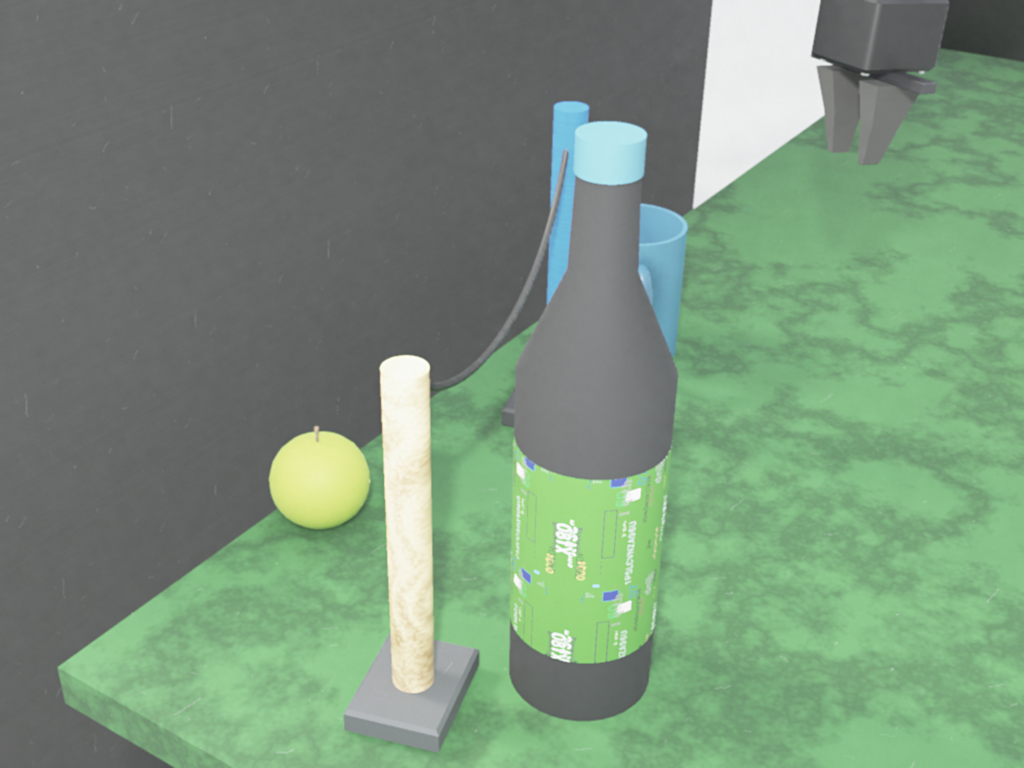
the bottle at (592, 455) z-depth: 570 mm.
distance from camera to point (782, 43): 4118 mm.
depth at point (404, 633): 628 mm.
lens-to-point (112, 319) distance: 1091 mm.
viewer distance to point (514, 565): 635 mm.
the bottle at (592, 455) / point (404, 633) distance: 140 mm.
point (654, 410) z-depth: 569 mm.
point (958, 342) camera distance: 1021 mm.
